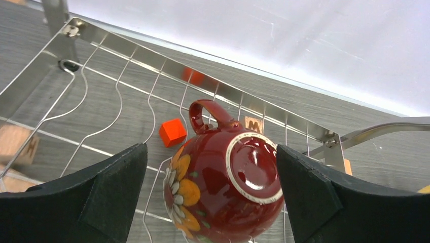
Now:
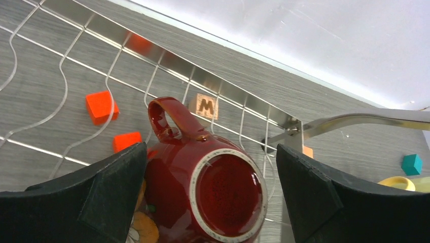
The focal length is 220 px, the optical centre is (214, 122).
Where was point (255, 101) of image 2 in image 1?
[294, 118]
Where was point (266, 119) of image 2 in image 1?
[306, 134]
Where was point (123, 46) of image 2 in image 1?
[188, 83]
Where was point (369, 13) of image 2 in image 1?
[386, 36]
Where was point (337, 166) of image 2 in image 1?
[375, 176]
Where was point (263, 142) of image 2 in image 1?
hidden
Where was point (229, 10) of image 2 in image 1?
[262, 45]
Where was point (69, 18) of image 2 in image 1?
[149, 65]
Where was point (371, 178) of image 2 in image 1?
[412, 188]
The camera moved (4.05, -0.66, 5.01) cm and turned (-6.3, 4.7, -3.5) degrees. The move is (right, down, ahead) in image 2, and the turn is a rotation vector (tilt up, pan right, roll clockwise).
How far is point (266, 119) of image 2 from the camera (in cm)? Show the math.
Match in image 1: (306, 134)
Lens distortion: small
With the camera's turn undone = (306, 134) rotated by (6.3, -4.7, 3.5) degrees = (285, 115)
Parallax in x = 285 − 266 = 19 px
Pixels from centre = 285 − 214 = 71 px
Depth = (focal length × move right − pixels from centre × move ahead) ÷ parallax = (220 × 4.05 − 71 × 5.01) ÷ 19 = (891 − 355.71) ÷ 19 = 535.29 ÷ 19 = 28.2 cm
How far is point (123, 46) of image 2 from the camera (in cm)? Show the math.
Match in image 1: (188, 83)
Lens distortion: small
With the camera's turn undone = (188, 83) rotated by (6.3, -4.7, 3.5) degrees = (172, 55)
Parallax in x = 172 − 123 = 49 px
Pixels from centre = 172 − 214 = -42 px
Depth = (focal length × move right − pixels from centre × move ahead) ÷ parallax = (220 × 4.05 − (-42) × 5.01) ÷ 49 = (891 − (-210.42)) ÷ 49 = 1101.42 ÷ 49 = 22.5 cm
